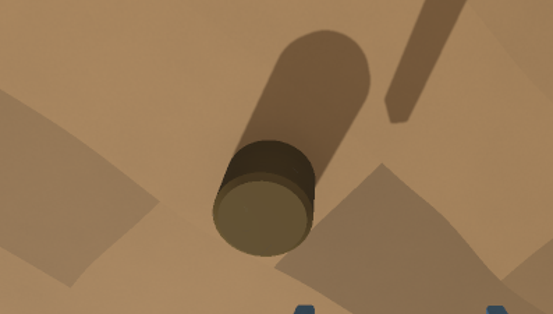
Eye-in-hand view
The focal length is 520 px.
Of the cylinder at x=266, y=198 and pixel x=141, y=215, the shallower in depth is the cylinder at x=266, y=198.
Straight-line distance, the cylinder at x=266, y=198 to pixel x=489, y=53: 3 inches.
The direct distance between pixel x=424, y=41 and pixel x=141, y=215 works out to 4 inches.
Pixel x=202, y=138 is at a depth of 6 inches.
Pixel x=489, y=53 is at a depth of 5 inches.
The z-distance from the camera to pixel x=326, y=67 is 5 inches.
